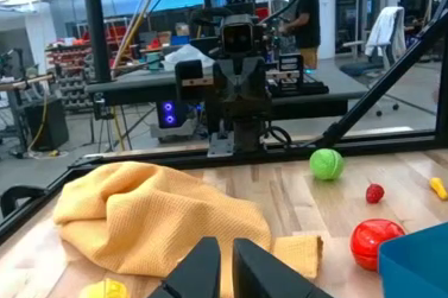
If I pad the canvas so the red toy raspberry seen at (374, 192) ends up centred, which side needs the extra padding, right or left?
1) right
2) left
1)
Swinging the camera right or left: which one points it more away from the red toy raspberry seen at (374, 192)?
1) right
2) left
2)
